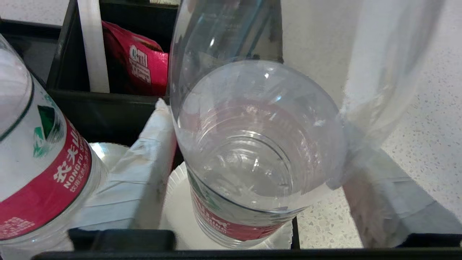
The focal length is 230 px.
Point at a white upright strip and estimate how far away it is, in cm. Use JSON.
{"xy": [94, 47], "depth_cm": 17.8}
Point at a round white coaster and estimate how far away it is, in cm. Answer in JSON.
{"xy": [177, 213], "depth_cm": 17.4}
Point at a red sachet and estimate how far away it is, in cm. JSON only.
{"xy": [144, 68], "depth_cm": 18.1}
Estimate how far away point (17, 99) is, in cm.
7.7
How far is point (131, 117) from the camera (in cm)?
16.8
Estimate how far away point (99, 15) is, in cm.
17.5
